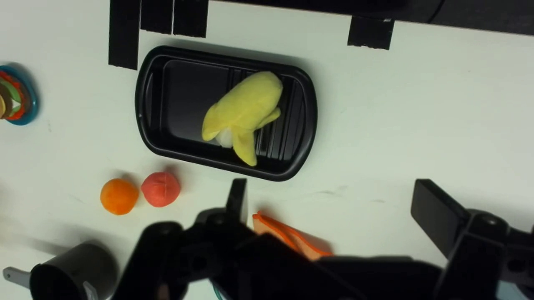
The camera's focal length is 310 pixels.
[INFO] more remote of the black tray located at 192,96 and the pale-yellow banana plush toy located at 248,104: black tray
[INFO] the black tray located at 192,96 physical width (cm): 15
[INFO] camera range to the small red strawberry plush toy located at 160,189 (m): 0.44
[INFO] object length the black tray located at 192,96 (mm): 256
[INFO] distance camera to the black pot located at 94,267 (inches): 20
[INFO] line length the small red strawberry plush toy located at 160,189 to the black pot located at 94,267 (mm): 204
